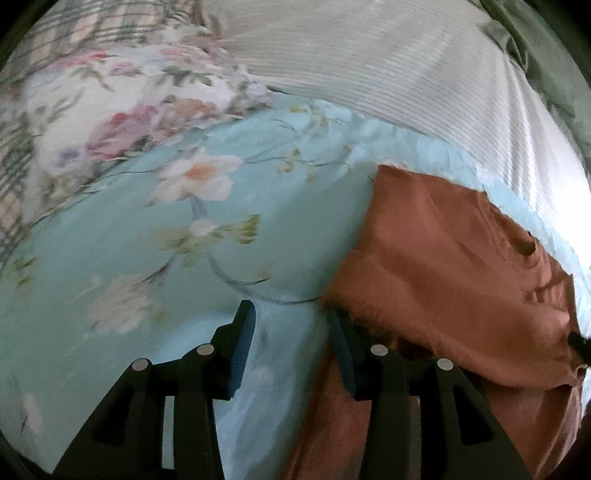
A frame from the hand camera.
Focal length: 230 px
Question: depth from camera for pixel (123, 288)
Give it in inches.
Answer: 4.9 inches

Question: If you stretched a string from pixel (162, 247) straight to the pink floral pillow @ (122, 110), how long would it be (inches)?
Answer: 8.2 inches

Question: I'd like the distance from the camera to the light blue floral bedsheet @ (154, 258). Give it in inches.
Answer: 5.7 inches

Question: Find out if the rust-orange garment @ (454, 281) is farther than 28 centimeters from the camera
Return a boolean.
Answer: false

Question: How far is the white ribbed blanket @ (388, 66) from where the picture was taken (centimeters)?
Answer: 26.5 centimeters

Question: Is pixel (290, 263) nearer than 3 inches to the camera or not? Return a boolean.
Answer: false

